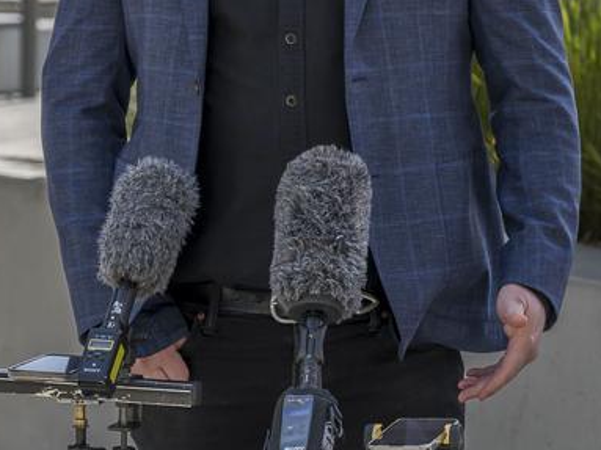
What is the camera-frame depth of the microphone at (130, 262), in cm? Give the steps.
Opposite edges: (172, 161), (84, 394)
Actual span across the line of sight ≈ 33.0 cm
Span in the image = √((172 − 84)² + (394 − 161)²) = 249 px
Focal length ≈ 1770 px
Depth = focal length × actual span / span in the image = 1770 × 33.0 / 249 = 234.6 cm
